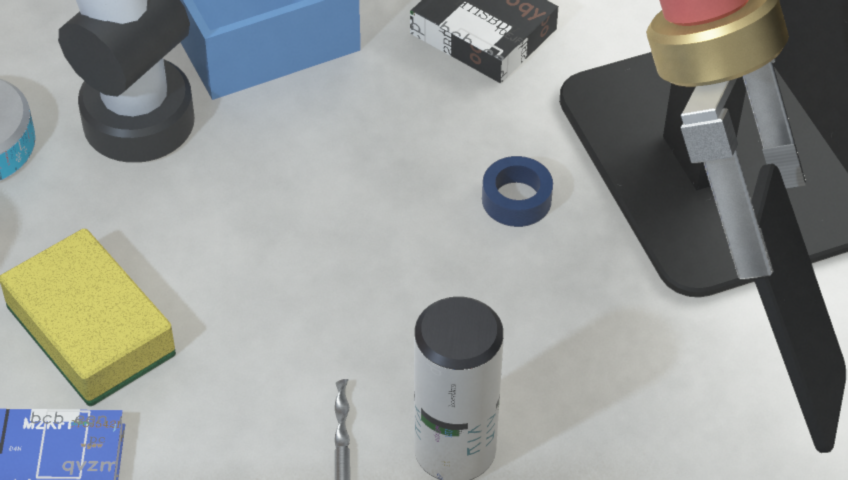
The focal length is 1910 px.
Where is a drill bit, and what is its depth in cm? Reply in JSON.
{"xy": [342, 433], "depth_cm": 123.3}
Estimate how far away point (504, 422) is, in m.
1.248
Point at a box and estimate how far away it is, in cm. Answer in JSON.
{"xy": [485, 31], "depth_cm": 143.4}
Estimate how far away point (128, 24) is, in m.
1.303
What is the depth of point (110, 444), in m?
1.215
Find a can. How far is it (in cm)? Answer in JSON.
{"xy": [457, 387], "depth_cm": 113.1}
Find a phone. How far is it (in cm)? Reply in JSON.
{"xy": [799, 312], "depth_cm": 105.4}
